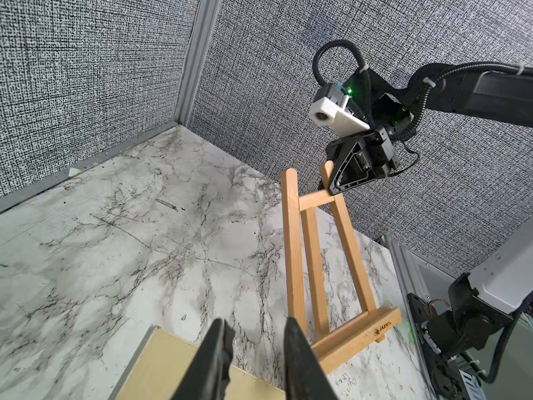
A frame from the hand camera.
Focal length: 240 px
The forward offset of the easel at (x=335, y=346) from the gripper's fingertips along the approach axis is 4.9 inches.
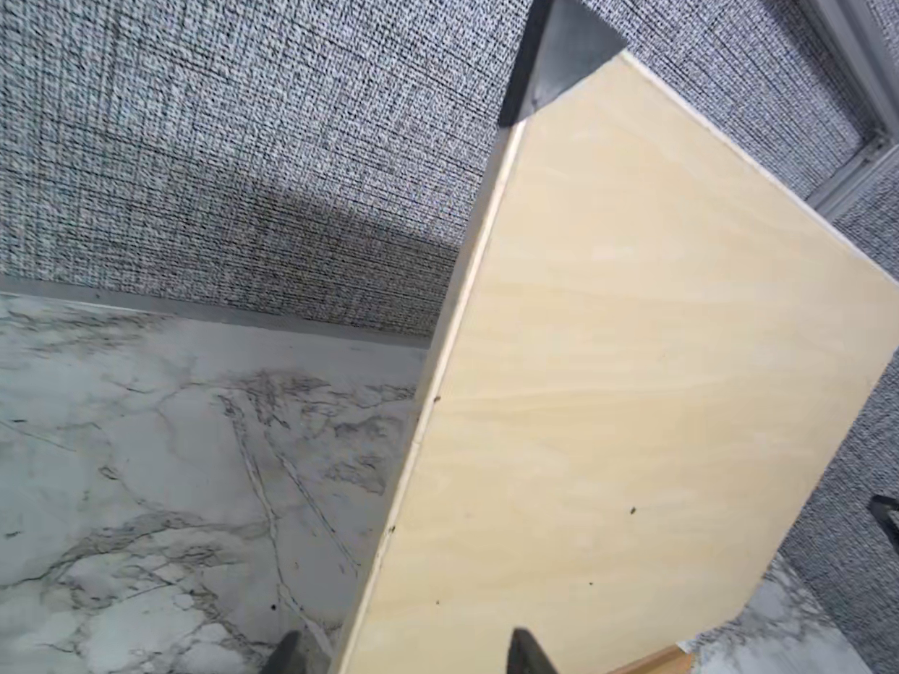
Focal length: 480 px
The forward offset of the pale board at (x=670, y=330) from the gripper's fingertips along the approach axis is 5.3 inches.
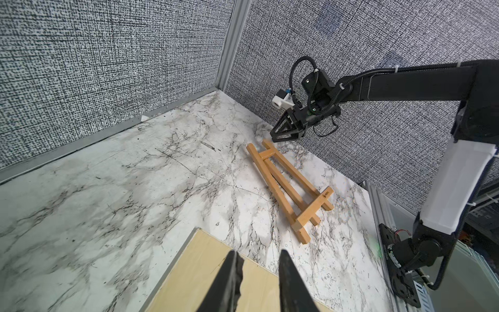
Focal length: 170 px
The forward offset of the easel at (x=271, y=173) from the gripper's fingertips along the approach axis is 13.7 inches.
